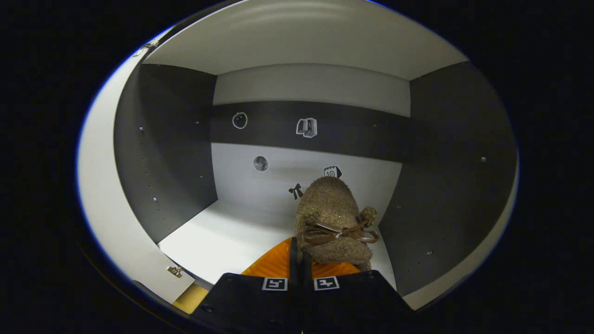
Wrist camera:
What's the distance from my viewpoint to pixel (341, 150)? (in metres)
Approx. 0.309 m
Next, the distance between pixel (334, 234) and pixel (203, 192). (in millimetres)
Approx. 379 mm
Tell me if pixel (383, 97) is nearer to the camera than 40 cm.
Yes
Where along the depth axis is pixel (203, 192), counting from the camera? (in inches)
Approx. 13.8 in
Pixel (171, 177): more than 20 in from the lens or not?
No
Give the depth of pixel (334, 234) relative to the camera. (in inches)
Approx. 4.7 in
